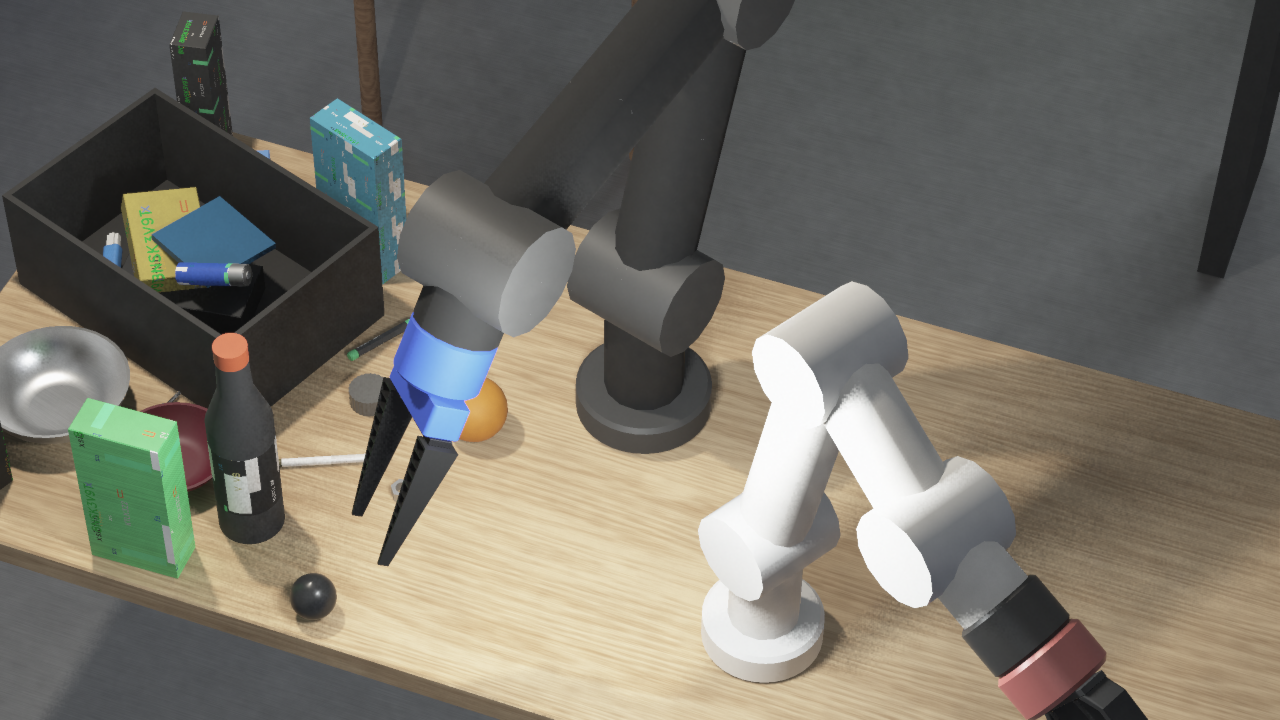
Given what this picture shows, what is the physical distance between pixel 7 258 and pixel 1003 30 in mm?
1467

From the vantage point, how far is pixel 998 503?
2234mm

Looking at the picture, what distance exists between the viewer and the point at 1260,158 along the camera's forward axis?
406.8 cm

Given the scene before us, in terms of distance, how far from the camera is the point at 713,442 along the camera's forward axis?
9.109 feet

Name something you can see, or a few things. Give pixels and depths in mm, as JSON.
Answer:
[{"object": "box", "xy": [362, 173], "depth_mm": 2814}, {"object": "bottle", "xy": [242, 448], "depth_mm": 2589}]

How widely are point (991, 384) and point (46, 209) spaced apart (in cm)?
92.4

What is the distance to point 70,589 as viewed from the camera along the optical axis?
11.883 feet

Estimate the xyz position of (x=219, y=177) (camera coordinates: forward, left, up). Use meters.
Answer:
(2.927, 0.414, 0.180)

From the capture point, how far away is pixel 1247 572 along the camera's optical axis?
268.0cm

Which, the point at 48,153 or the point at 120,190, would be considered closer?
the point at 120,190

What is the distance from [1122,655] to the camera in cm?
261.4

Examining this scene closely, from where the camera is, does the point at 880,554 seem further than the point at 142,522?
No

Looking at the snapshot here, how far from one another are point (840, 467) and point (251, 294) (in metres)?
0.590

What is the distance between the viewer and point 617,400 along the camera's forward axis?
2760 mm

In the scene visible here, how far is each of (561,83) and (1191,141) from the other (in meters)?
0.897

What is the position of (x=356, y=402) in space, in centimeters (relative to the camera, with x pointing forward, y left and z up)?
(278.4, 26.6, -4.0)

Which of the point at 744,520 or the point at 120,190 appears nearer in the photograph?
the point at 744,520

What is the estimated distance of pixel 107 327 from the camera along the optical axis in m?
2.830
